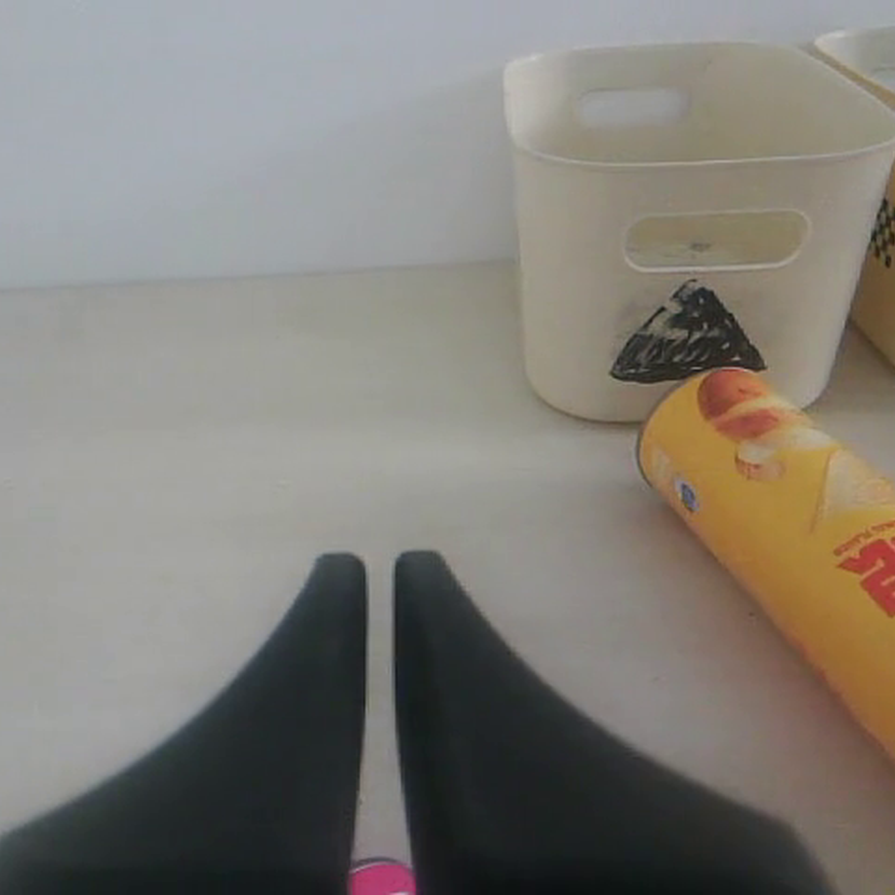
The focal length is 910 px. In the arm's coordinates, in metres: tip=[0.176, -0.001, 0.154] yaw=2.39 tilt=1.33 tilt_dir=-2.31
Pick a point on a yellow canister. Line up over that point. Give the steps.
Yellow canister: at (834, 558)
Going straight down, the gripper lands: below the image
Offset right in the image ≈ 0.143 m
Offset up in the image ≈ 0.143 m
Image right, in the arm's axes = (cos(yaw), sin(yaw)) = (cos(2.39), sin(2.39)) = (-0.731, 0.683)
Image up, in the arm's axes = (-sin(yaw), cos(yaw)) = (-0.683, -0.731)
Move = offset right * image right + offset up * image up = 0.143 * (-0.731, 0.683) + 0.143 * (-0.683, -0.731) = (-0.202, -0.007) m
New position = tip + move = (0.176, -0.001) + (-0.202, -0.007) = (-0.026, -0.008) m
Distance to move = sqrt((-0.202)^2 + (-0.007)^2) = 0.202 m
Already lined up (within 0.02 m)? 0.202 >= 0.02, so no
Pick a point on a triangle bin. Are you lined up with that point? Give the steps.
Triangle bin: at (703, 185)
Going straight down, the gripper lands: below the image
Offset right in the image ≈ 0.135 m
Offset up in the image ≈ 0.300 m
Image right, in the arm's axes = (cos(yaw), sin(yaw)) = (cos(2.39), sin(2.39)) = (-0.731, 0.683)
Image up, in the arm's axes = (-sin(yaw), cos(yaw)) = (-0.683, -0.731)
Move = offset right * image right + offset up * image up = 0.135 * (-0.731, 0.683) + 0.300 * (-0.683, -0.731) = (-0.304, -0.127) m
New position = tip + move = (0.176, -0.001) + (-0.304, -0.127) = (-0.128, -0.128) m
Distance to move = sqrt((-0.304)^2 + (-0.127)^2) = 0.329 m
Lined up (within 0.02 m)? 0.329 >= 0.02, so no
